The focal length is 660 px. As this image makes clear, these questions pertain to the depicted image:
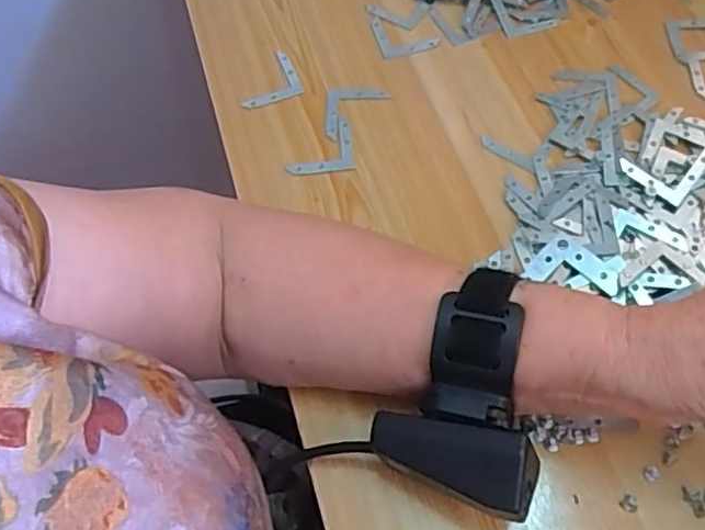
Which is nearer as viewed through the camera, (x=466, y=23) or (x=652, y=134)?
(x=652, y=134)

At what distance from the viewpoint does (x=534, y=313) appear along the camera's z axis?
267 millimetres

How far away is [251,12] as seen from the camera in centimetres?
49.8

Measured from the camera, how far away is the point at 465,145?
410 mm

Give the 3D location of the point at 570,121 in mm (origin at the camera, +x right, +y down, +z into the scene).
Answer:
(143, -94, 409)

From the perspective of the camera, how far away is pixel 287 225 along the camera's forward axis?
1.030 feet

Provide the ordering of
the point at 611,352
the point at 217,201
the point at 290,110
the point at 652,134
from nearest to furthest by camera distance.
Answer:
1. the point at 611,352
2. the point at 217,201
3. the point at 652,134
4. the point at 290,110

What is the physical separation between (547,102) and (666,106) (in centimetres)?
7.9

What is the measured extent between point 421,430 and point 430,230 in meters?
0.136

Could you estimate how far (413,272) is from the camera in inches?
11.41

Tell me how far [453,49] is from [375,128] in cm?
9.3

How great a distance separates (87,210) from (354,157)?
0.593 ft

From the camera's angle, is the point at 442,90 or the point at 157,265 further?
the point at 442,90

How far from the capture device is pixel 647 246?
1.156 ft

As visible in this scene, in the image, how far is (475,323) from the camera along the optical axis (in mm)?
270

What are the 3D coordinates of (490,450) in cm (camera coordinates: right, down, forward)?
(5.7, 7.5, 27.0)

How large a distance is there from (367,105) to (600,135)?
15.4 cm

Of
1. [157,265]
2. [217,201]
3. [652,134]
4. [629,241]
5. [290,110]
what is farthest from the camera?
[290,110]

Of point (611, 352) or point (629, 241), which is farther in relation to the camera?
point (629, 241)

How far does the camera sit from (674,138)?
1.298 ft

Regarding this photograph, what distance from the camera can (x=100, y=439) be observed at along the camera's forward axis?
0.648ft

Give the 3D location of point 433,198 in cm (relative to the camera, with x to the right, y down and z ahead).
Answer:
(5.0, -4.1, 39.4)

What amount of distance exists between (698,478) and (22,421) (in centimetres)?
28.4
